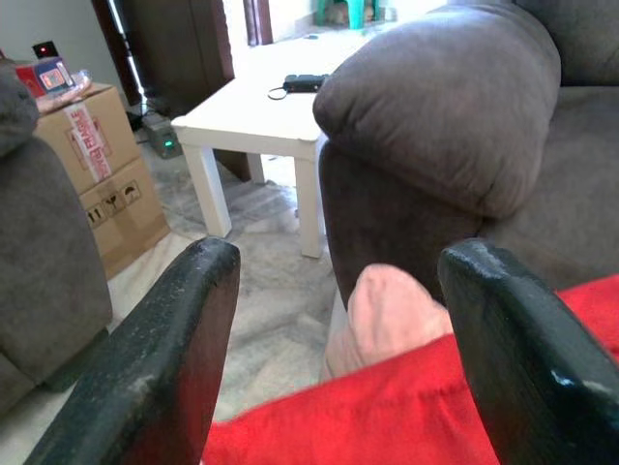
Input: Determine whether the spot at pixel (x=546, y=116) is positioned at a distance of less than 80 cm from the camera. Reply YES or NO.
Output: YES
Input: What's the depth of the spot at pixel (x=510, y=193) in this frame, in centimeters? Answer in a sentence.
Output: From the viewpoint of this photo, the spot at pixel (x=510, y=193) is 40.9 cm away.
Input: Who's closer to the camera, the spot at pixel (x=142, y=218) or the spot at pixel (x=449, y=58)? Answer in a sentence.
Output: The nearer to the camera, of the spot at pixel (x=142, y=218) and the spot at pixel (x=449, y=58), is the spot at pixel (x=449, y=58).
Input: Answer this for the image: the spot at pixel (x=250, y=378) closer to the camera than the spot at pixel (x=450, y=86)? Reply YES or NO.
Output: NO
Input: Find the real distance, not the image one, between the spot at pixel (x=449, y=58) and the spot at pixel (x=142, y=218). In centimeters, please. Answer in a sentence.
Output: The spot at pixel (x=449, y=58) and the spot at pixel (x=142, y=218) sit about 83.6 cm from each other.
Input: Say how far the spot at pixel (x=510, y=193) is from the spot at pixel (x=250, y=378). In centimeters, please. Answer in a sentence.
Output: The spot at pixel (x=510, y=193) and the spot at pixel (x=250, y=378) sit about 58.4 cm from each other.
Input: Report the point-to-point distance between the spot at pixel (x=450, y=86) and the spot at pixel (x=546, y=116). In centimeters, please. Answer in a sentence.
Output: The spot at pixel (x=450, y=86) and the spot at pixel (x=546, y=116) are 20.0 cm apart.
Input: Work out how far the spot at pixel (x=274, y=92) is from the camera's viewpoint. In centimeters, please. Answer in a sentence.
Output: Seen from the camera, the spot at pixel (x=274, y=92) lies at a depth of 96.1 cm.
